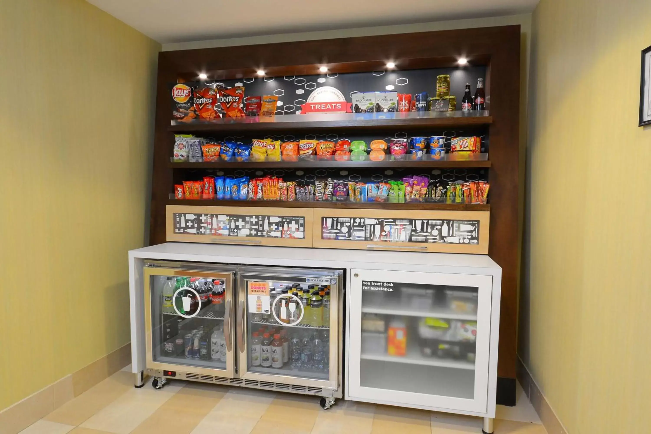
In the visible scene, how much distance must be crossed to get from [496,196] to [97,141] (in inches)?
102

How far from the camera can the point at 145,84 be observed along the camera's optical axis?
9.48ft

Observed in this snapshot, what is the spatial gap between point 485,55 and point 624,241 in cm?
150

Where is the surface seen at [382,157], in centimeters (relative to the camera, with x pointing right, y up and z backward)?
(37, 39, -251)

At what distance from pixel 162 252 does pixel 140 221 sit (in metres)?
0.71

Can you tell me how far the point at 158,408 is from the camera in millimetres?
2223

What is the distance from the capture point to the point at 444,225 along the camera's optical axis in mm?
2430

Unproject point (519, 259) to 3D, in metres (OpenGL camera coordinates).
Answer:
(1.34, -0.29, -2.62)

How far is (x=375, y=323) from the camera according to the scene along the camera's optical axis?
220cm

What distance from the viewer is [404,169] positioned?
271cm

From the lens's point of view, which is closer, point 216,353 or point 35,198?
point 35,198

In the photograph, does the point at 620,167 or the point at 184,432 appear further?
the point at 184,432

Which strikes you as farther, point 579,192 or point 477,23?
point 477,23

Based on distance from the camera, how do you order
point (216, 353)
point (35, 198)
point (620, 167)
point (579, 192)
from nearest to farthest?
1. point (620, 167)
2. point (579, 192)
3. point (35, 198)
4. point (216, 353)

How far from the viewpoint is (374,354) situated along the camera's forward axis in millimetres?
2199

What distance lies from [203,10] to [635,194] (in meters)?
2.50

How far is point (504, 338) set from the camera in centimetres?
237

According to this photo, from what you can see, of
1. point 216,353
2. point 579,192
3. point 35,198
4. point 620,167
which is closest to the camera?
point 620,167

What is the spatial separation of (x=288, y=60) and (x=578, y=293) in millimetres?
2195

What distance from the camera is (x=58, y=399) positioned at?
7.25 ft

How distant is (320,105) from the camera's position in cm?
260

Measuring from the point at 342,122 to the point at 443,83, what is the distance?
0.69m

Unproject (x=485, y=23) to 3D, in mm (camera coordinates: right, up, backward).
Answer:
(1070, 1296, -2543)
